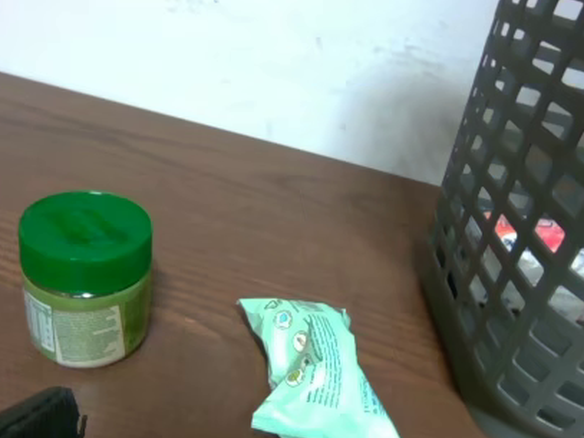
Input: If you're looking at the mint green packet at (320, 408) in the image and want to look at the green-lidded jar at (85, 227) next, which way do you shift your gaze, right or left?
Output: Left
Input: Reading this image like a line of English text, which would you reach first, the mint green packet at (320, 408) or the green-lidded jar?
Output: The green-lidded jar
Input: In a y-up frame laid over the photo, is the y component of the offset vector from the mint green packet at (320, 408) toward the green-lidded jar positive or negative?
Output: Positive
